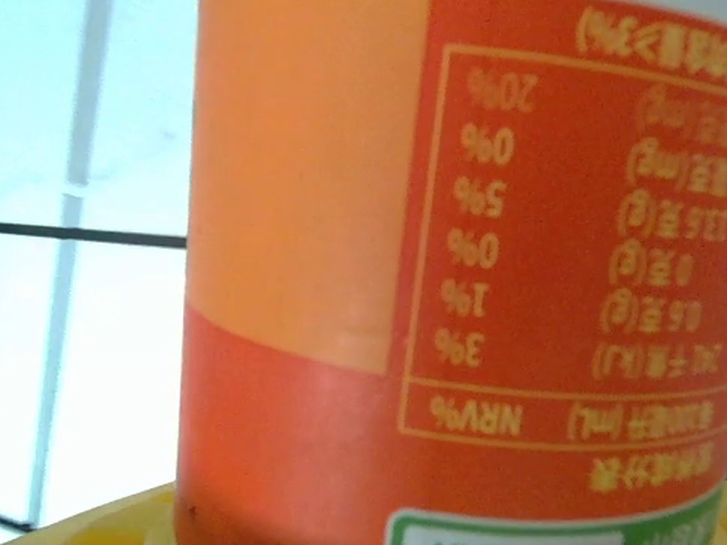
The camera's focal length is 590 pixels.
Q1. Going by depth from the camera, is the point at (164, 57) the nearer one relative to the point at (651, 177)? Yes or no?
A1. no

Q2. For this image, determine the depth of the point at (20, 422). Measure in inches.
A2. It's roughly 8.2 inches from the lens.

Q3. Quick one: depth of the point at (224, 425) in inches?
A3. It's roughly 2.3 inches from the lens.

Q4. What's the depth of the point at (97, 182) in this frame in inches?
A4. The point at (97, 182) sits about 8.0 inches away.

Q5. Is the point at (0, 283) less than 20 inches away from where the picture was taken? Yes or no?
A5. yes

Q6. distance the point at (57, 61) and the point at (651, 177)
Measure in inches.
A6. Somewhere around 8.9 inches.

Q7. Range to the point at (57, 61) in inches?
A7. It's 8.5 inches away.

